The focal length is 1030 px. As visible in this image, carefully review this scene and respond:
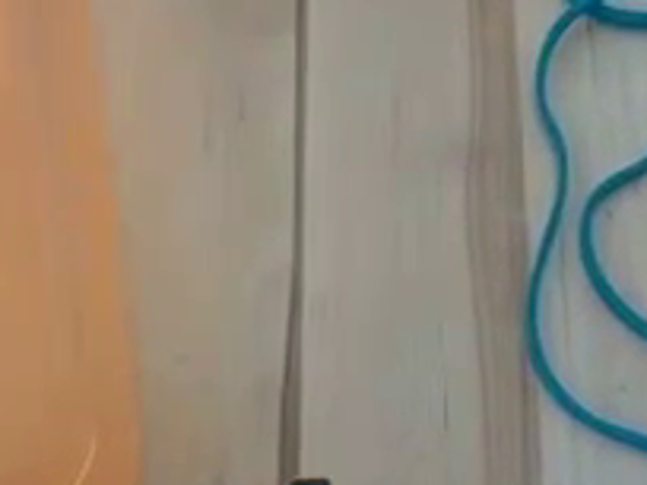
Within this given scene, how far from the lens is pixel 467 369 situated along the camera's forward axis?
187 mm

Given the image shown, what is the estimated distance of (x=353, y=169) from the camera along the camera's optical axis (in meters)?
0.207

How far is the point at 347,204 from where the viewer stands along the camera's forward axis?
0.204m

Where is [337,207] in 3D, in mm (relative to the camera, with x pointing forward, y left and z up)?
(204, -3, 6)

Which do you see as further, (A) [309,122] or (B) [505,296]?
(A) [309,122]

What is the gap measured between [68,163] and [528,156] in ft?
0.303

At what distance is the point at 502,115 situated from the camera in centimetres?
20.9

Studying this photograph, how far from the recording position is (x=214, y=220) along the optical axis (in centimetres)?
20.6

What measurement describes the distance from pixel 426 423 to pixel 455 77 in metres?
0.073

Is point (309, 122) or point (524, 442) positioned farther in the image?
point (309, 122)

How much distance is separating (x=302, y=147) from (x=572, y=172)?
0.054m

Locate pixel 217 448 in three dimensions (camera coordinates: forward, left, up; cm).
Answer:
(18.6, 1.9, -3.8)

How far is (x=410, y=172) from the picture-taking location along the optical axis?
8.09 inches

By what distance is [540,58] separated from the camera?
21.2 centimetres

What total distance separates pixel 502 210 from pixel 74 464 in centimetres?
9.3

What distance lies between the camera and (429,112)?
0.211m

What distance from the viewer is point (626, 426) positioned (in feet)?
0.588

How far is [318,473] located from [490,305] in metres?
0.045

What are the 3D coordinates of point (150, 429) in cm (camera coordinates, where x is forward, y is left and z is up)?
(18.9, 3.1, -3.5)

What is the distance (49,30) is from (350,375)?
102 mm

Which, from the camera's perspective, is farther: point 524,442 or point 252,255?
point 252,255
